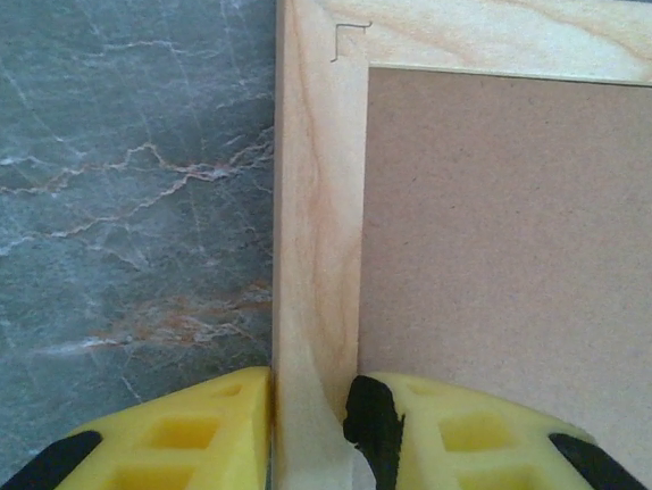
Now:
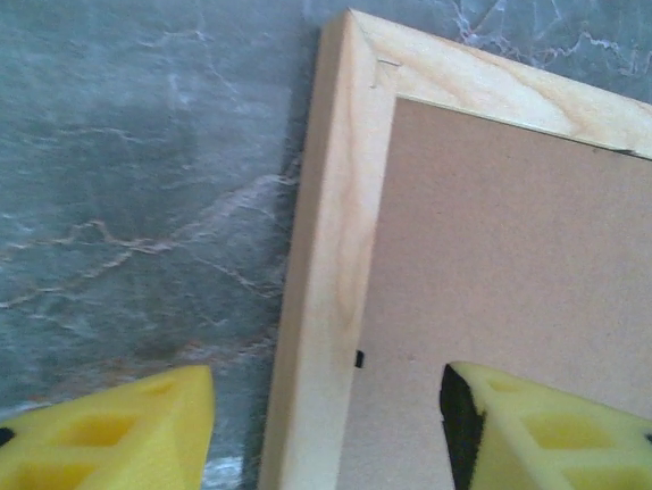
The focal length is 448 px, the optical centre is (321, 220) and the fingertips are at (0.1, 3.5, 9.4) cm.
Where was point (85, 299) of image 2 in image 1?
[142, 230]
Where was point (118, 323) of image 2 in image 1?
[177, 258]
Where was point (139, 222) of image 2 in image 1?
[194, 145]
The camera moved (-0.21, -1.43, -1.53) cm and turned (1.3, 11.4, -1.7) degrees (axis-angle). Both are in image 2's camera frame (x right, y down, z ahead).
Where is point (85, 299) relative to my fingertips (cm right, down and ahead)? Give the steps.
Match in image 1: (142, 230)
Lens distortion: small
With the camera's turn undone = (142, 230) rotated by (-1.3, -11.4, 1.7) degrees = (27, 235)
Disparity in y = 235 - 299 = -64 px
Pixels from centre = 235 - 220 = 15 px
Depth = (focal length · move down - pixels from centre · move ahead) / disparity = (448 · (-1.43) - 15 · (-1.53)) / (-64) = (-640.64 - (-22.95)) / (-64) = -617.69 / (-64) = 9.7 cm
Right of the camera = (x - centre x) · depth / focal length = (85 - 321) · 9.7 / 448 = -5.1 cm
Down from the camera = (y - centre y) · depth / focal length = (299 - 220) · 9.7 / 448 = 1.7 cm
From the fingertips = (right, down, depth) - fingertips = (-5.1, 1.7, 9.7) - (0.1, 3.5, 9.4) = (-5.2, -1.8, 0.3) cm
If I closed now, would that point be between the fingertips? no
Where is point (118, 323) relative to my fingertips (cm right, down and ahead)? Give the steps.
Match in image 1: (177, 258)
Lens distortion: small
With the camera's turn undone = (177, 258) rotated by (-1.3, -11.4, 1.7) degrees = (69, 266)
Disparity in y = 266 - 323 = -57 px
Pixels from centre = 266 - 220 = 46 px
Depth = (focal length · move down - pixels from centre · move ahead) / disparity = (448 · (-1.43) - 46 · (-1.53)) / (-57) = (-640.64 - (-70.38)) / (-57) = -570.26 / (-57) = 10.0 cm
Right of the camera = (x - centre x) · depth / focal length = (118 - 321) · 10.0 / 448 = -4.5 cm
Down from the camera = (y - centre y) · depth / focal length = (323 - 220) · 10.0 / 448 = 2.3 cm
From the fingertips = (right, down, depth) - fingertips = (-4.5, 2.3, 10.0) - (0.1, 3.5, 9.4) = (-4.6, -1.2, 0.6) cm
If I closed now, would that point be between the fingertips? maybe
